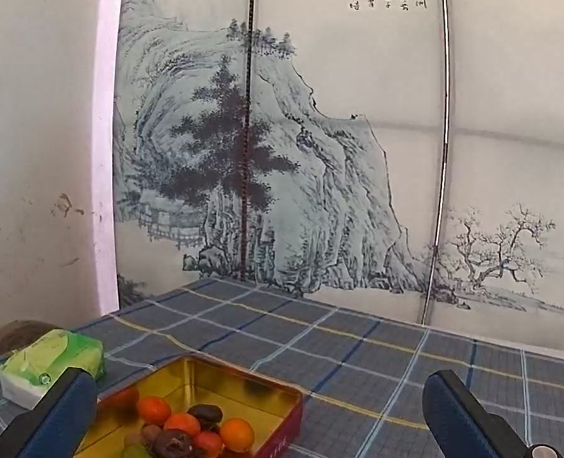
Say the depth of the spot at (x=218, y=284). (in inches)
37.5 in.
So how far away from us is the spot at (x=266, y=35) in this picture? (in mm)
936 mm.
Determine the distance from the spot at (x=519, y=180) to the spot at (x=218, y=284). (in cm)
76.5 cm.
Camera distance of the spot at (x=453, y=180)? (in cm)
83.5 cm.
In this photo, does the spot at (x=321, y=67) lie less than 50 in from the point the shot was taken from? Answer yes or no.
Yes.
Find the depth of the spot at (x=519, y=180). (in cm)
75.9 cm.
